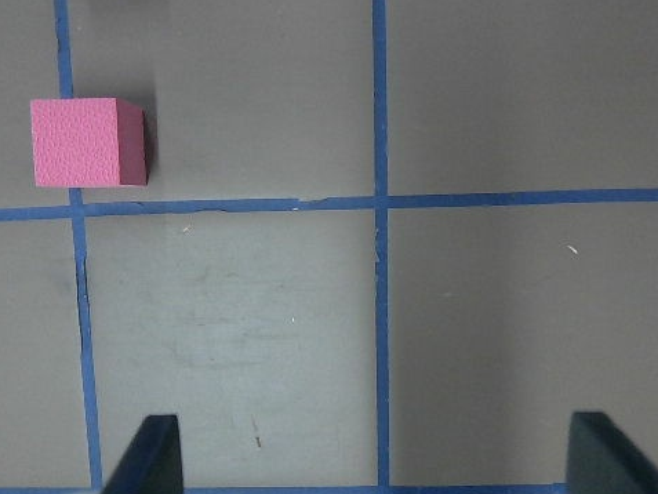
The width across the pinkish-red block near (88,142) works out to 3.2 inches.
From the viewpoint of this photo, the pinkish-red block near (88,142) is 17.4 inches away.
